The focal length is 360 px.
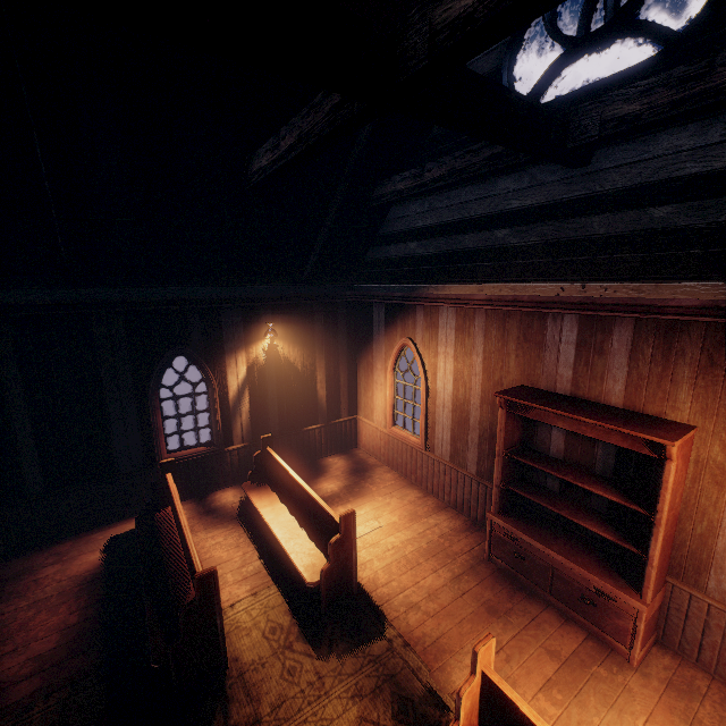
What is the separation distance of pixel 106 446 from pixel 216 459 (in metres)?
1.90

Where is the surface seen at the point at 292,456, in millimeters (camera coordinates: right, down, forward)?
(-1637, 2161, 8383)

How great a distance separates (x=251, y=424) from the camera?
7734mm

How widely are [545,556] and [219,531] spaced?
5.11 meters

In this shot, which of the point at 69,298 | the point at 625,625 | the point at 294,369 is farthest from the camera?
the point at 294,369

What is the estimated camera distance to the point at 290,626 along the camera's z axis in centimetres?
448

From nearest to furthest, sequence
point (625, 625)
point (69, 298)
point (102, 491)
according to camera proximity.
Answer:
point (625, 625)
point (69, 298)
point (102, 491)

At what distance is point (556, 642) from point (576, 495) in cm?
174

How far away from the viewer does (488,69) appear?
17.0ft

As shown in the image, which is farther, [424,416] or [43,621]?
[424,416]

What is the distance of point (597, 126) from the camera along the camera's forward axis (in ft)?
12.1

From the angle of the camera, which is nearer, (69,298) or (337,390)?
(69,298)

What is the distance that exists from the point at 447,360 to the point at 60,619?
260 inches

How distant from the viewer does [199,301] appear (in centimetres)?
670

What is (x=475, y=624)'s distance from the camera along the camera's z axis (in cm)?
452

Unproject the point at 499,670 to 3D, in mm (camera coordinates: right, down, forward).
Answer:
(1496, 3371, 3973)

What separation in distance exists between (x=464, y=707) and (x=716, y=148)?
541 cm

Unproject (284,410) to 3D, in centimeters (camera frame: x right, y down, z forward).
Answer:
(-176, 105, 811)

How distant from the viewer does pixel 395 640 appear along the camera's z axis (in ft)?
14.1

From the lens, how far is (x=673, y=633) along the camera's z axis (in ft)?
13.6

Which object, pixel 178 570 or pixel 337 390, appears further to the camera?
pixel 337 390

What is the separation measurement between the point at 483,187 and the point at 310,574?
236 inches

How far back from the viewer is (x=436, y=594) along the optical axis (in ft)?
16.2
